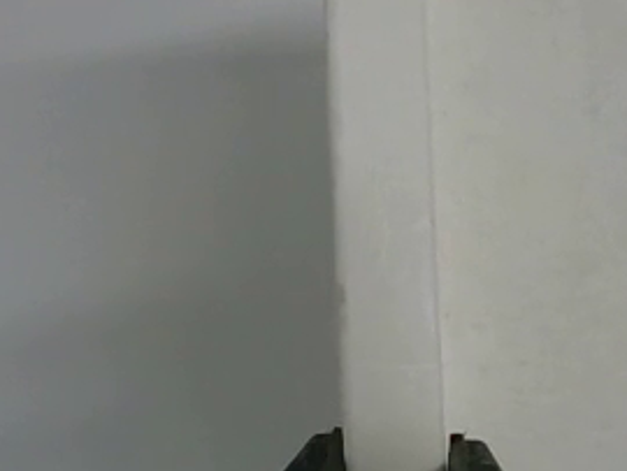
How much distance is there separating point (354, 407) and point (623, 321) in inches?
2.28

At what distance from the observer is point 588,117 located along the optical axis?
15.7 cm

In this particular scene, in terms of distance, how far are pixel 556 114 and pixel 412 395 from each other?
0.205 feet

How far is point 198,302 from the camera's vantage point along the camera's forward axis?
1.339 ft

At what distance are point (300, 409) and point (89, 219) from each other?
12.4 cm

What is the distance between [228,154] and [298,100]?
3.8cm

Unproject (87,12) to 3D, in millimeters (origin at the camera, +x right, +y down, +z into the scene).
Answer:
(-96, -95, 427)

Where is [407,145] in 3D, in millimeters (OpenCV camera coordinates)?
(13, -12, 127)

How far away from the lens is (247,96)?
416 mm

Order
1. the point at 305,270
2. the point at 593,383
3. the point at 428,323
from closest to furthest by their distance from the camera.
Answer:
the point at 428,323 < the point at 593,383 < the point at 305,270

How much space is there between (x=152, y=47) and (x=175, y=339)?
12.8 centimetres

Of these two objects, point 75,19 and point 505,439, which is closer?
point 505,439

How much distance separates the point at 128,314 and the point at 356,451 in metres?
0.301

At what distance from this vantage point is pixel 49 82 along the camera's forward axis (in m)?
0.425

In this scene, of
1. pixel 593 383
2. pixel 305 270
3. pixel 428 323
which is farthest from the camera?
pixel 305 270

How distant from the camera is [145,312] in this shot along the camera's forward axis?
1.345 feet

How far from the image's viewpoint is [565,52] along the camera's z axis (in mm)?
158

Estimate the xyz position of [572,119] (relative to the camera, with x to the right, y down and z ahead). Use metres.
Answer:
(0.045, -0.020, 0.157)

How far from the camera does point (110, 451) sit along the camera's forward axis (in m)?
0.404

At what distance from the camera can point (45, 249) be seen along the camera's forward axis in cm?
41.7

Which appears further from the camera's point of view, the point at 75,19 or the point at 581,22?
the point at 75,19

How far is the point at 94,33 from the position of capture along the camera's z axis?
1.396ft
